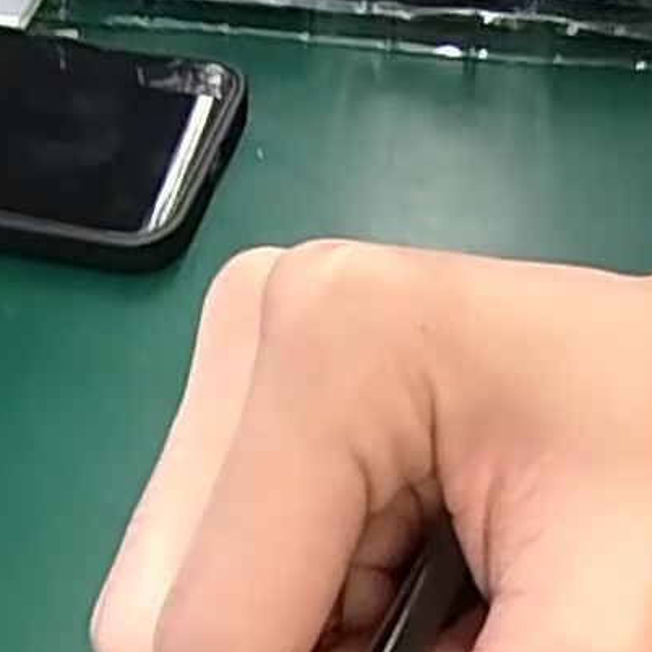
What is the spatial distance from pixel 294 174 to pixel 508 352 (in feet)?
0.51

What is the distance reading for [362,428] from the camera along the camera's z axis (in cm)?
15.1

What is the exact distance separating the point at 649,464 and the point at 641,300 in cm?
3.3

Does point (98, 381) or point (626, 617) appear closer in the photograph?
point (626, 617)

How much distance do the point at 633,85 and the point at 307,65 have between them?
0.322ft

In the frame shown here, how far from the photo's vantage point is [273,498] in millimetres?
150

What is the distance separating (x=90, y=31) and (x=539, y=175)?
147mm

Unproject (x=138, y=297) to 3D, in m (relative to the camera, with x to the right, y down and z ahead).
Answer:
(-0.044, -0.007, 0.271)

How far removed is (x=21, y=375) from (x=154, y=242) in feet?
0.14

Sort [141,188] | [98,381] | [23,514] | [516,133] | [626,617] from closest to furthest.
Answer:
[626,617] → [23,514] → [98,381] → [141,188] → [516,133]

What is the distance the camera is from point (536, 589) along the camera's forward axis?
152 millimetres

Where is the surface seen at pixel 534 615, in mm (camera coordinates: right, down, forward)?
(27, 37, 150)

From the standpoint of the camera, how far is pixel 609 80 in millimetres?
337

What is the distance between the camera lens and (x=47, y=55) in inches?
12.95

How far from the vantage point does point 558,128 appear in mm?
323

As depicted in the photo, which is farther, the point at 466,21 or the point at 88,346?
the point at 466,21

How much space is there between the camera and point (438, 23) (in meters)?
0.34

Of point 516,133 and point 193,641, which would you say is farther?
point 516,133

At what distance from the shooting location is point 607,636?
0.479ft

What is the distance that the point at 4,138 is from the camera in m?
0.30

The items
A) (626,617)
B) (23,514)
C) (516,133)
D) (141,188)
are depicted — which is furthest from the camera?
(516,133)

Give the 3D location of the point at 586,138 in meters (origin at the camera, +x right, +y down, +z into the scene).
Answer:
(0.073, -0.053, 0.321)

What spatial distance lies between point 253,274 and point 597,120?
18.1cm
